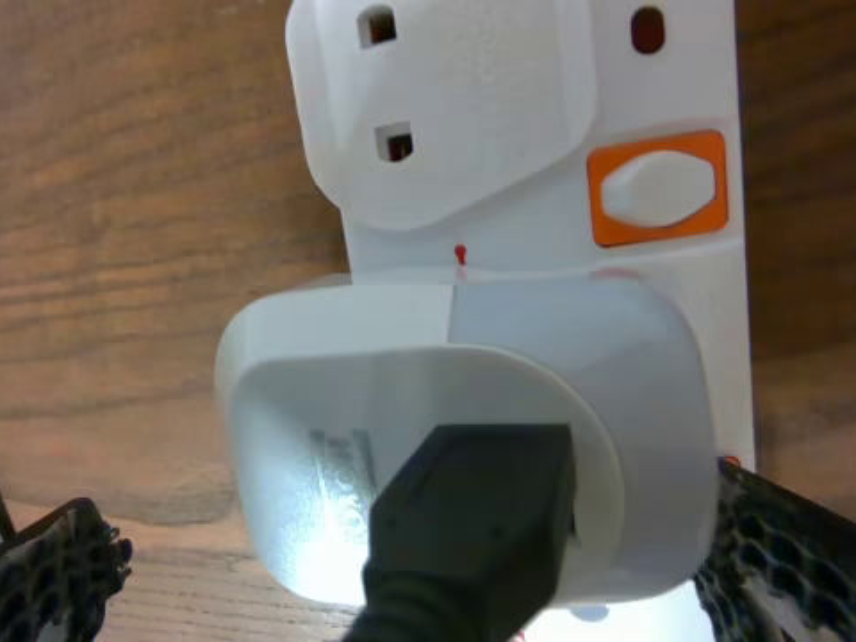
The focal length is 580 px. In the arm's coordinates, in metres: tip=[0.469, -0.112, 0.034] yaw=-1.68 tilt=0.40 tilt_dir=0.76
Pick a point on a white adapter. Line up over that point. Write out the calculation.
White adapter: pixel (521, 123)
Going straight down, the gripper lands at: (375, 530)
Gap right in the picture ≈ 0.020 m
Gap up in the picture ≈ 0.066 m
Picture right, in the arm's axes = (cos(yaw), sin(yaw)) = (cos(-1.68), sin(-1.68)) = (-0.109, -0.994)
Picture up, in the arm's axes = (-sin(yaw), cos(yaw)) = (0.994, -0.109)
Move = gap right × picture right + gap up × picture up = 0.020 × (-0.109, -0.994) + 0.066 × (0.994, -0.109) = (0.063, -0.027) m
Target = tip + move = (0.469, -0.112) + (0.063, -0.027) = (0.532, -0.139) m
Length of the move = √(0.063² + (-0.027)²) = 0.069 m
Lined up to begin with (within 0.02 m)? 0.069 ≥ 0.02, so no
